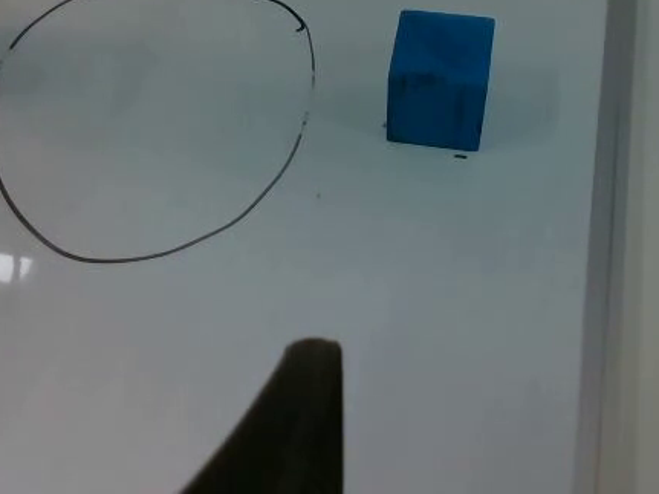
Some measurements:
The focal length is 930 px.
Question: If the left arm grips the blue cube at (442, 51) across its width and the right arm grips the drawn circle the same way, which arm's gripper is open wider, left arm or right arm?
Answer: Right arm

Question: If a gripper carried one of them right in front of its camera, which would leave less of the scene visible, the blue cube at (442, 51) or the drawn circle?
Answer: The drawn circle

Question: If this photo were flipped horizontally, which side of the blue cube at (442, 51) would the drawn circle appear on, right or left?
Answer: Right

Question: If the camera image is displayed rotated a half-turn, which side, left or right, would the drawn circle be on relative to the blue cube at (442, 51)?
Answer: Right

